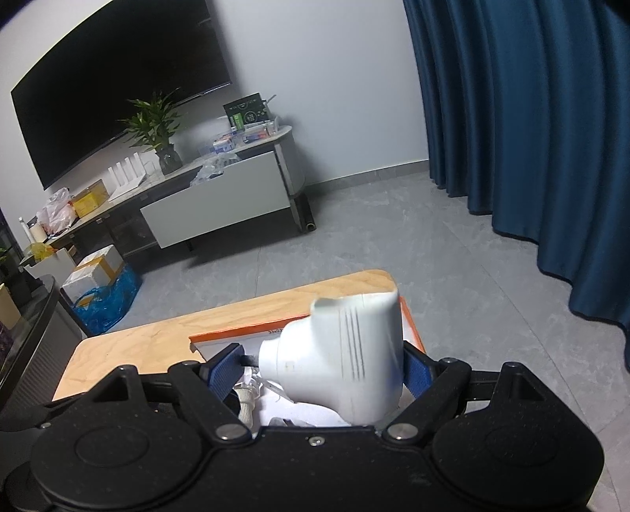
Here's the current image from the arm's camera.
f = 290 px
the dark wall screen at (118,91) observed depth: 40.6 in
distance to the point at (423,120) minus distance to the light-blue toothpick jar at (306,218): Can't see any light-blue toothpick jar
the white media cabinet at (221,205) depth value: 45.0 in
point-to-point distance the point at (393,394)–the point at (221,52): 61.5 in
